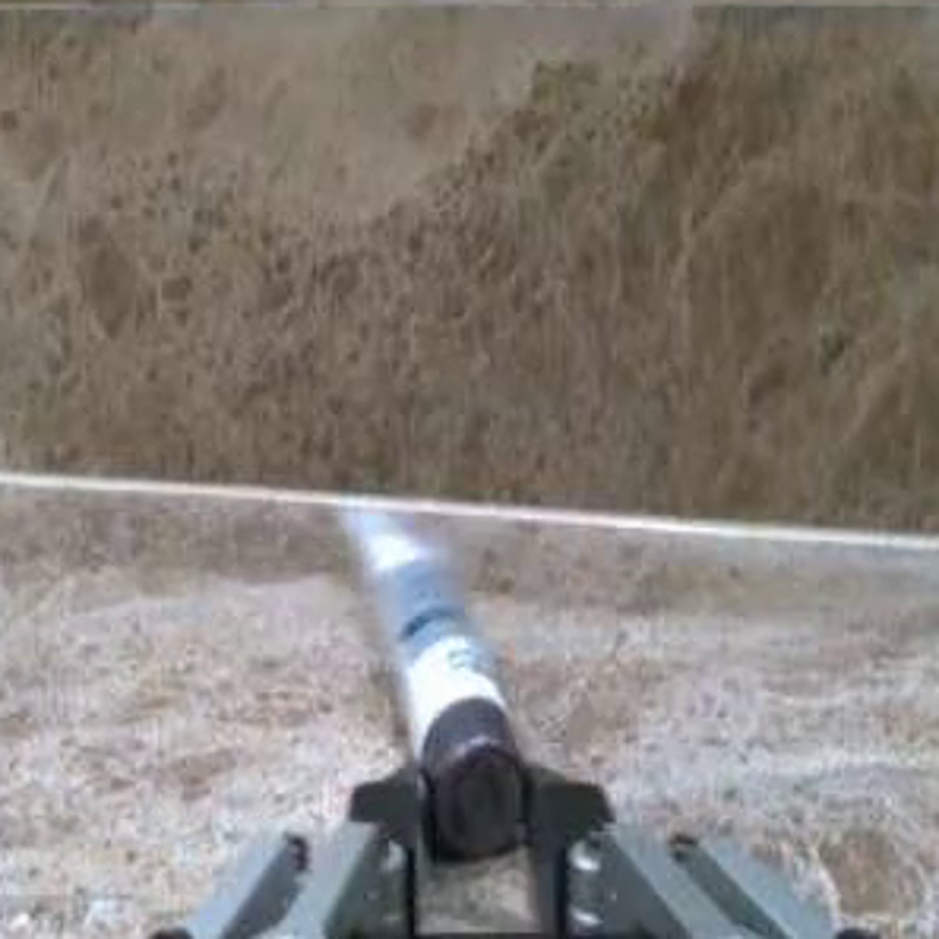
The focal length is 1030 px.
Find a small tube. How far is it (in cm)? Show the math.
Position in the image: (447, 678)
Opposite edges: (397, 689), (491, 663)
Size in the image = sqrt((491 - 397)**2 + (689 - 663)**2) = 98 px
Real size ~ 2.2 cm
Depth = focal length * real size / size in the image = 1030 * 2.2 / 98 = 23.1 cm
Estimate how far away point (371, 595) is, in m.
0.300
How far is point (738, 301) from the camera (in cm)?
31.3
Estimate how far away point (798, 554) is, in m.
0.317
